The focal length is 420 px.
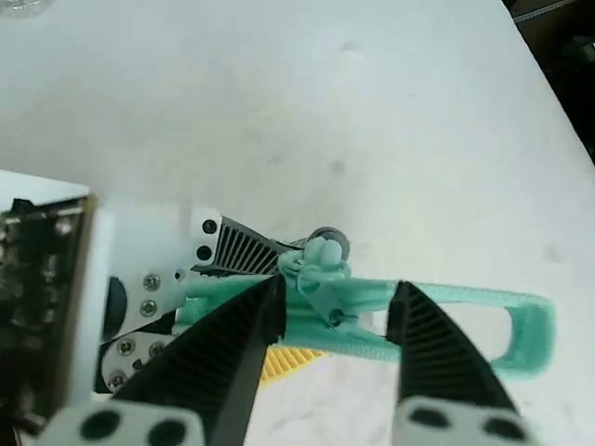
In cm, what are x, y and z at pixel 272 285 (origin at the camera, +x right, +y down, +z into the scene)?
(-1.0, 1.9, 12.9)

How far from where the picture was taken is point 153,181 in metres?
0.320

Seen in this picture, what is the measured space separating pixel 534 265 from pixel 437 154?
0.137m

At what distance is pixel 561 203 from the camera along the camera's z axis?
41.0cm

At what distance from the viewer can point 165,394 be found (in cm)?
8.2

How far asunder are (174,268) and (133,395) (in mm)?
81

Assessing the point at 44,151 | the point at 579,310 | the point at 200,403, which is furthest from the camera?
the point at 579,310

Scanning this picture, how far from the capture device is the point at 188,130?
333 millimetres

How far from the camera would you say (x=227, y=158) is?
0.337 m

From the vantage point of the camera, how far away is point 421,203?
0.373m

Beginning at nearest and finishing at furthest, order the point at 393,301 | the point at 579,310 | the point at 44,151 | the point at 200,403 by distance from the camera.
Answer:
the point at 200,403, the point at 393,301, the point at 44,151, the point at 579,310

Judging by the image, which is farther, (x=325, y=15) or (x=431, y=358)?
(x=325, y=15)

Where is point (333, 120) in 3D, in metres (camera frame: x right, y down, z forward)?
(0.024, -0.090, 0.367)

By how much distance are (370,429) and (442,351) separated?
0.267 metres

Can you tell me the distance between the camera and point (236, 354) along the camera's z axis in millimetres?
98

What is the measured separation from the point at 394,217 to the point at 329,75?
0.139 m

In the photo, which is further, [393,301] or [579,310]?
[579,310]

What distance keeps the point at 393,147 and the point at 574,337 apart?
0.243 metres

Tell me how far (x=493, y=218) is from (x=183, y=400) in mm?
367

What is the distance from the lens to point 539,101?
0.424m

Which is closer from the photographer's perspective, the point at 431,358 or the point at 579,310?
the point at 431,358

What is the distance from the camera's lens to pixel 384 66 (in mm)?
389

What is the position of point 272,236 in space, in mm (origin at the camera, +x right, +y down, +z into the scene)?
(-26, 11, 334)
